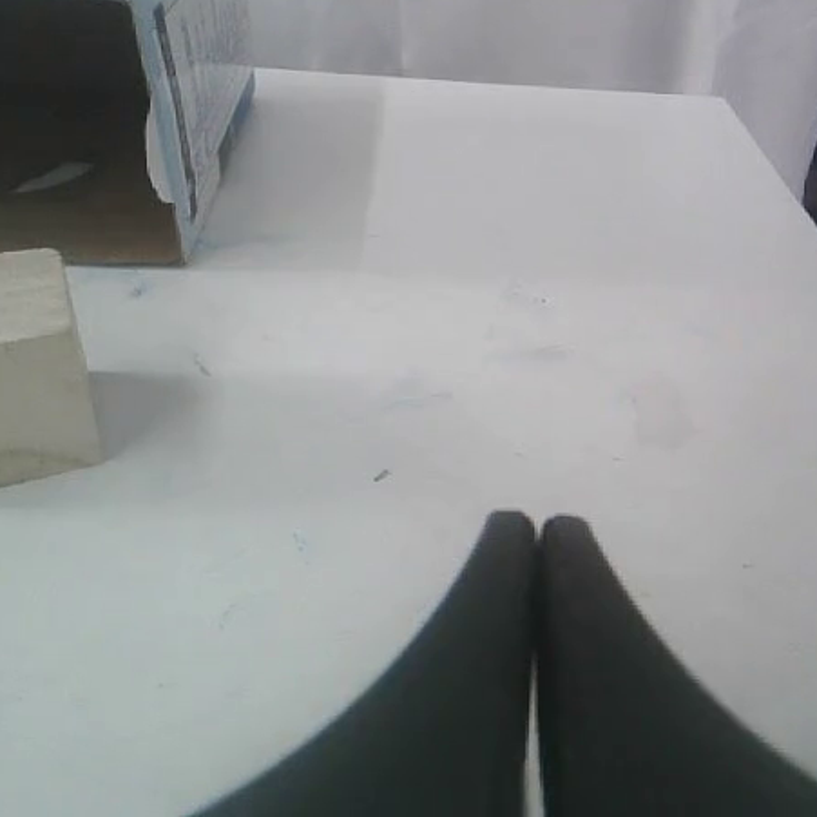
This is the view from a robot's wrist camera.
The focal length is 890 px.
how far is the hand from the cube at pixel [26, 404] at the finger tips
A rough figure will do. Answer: 26 cm, roughly.
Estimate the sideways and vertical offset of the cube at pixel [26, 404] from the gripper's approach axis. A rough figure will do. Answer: It's 18 cm left and 6 cm down in the gripper's frame.
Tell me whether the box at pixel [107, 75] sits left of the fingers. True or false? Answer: True.
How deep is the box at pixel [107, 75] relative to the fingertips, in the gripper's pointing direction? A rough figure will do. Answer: 31 cm along the approach axis.
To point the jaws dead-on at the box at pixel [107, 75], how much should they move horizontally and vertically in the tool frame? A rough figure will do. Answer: In the gripper's own frame, pointing the fingers straight at the box at pixel [107, 75] calls for a shift of 18 cm left and 5 cm up.
